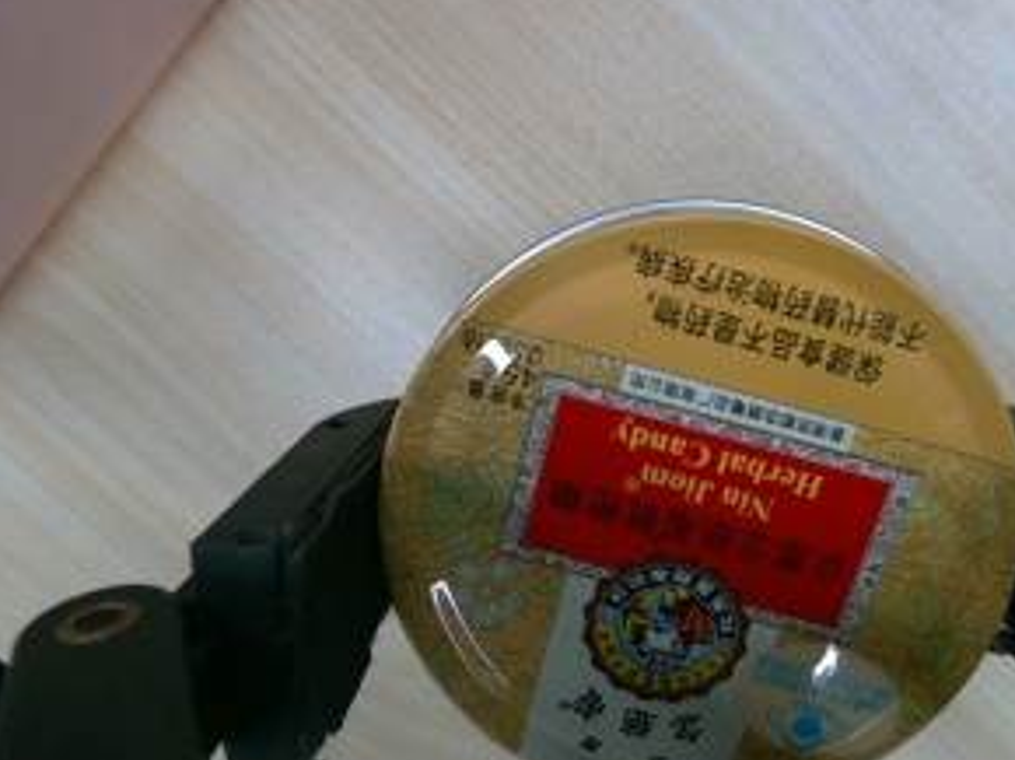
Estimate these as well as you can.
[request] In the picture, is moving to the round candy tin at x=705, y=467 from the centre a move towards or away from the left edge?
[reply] away from
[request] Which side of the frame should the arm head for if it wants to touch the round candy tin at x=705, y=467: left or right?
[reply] right
